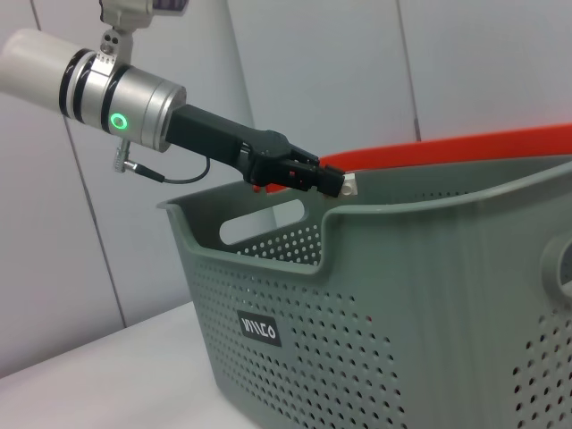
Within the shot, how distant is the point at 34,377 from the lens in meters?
0.688

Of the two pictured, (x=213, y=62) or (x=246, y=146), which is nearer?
(x=246, y=146)

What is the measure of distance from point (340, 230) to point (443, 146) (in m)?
0.282

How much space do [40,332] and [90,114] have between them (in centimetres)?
47.6

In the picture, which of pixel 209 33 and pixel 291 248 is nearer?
pixel 291 248

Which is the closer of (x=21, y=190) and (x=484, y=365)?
(x=484, y=365)

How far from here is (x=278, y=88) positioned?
0.770 meters

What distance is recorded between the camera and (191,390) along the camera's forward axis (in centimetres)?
55.4

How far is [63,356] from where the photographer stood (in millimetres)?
744

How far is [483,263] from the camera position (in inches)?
9.81

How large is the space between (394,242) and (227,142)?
21.9cm

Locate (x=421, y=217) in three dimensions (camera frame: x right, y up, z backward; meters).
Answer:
(0.058, 0.000, -0.243)

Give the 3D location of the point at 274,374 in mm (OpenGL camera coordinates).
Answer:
(-12, -114, -391)

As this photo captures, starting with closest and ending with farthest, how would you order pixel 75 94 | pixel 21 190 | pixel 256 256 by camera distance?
pixel 75 94, pixel 256 256, pixel 21 190

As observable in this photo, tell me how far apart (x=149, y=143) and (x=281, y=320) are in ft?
0.595

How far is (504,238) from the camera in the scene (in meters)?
0.251

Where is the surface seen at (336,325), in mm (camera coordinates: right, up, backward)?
(26, -63, -314)

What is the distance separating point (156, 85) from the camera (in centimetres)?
42.3

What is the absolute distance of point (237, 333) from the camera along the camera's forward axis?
1.406 ft

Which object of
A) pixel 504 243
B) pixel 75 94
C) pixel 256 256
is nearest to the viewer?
pixel 504 243

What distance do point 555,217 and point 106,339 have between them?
66.4 centimetres

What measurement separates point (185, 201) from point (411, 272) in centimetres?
31.7

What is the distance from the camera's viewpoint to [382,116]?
594mm
